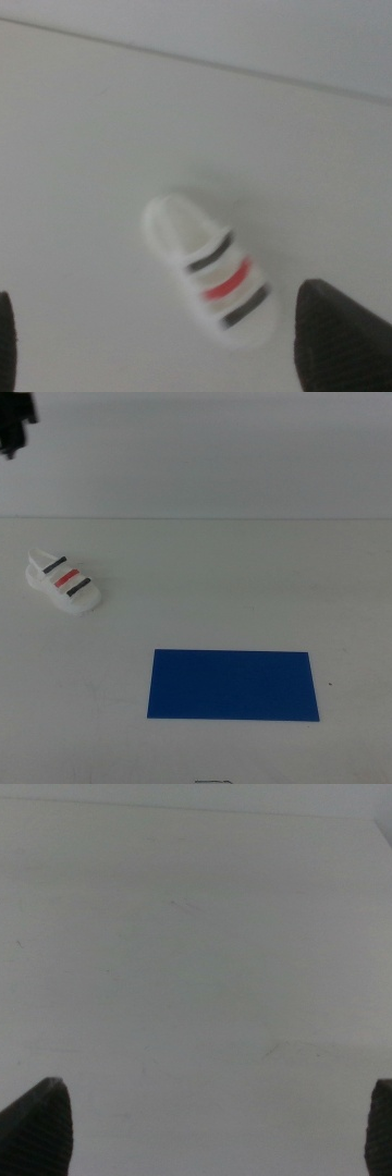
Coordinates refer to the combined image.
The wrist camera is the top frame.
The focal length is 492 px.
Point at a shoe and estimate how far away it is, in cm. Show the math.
Pixel: (214, 270)
Edge pixels: (160, 197), (264, 343)
Size in the image = √((264 − 160)² + (343 − 197)²) = 179 px
True size ≈ 13.2 cm
Depth = focal length × true size / size in the image = 492 × 13.2 / 179 = 36.3 cm
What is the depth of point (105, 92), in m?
0.432
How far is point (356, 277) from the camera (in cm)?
37.5
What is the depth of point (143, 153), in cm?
41.2
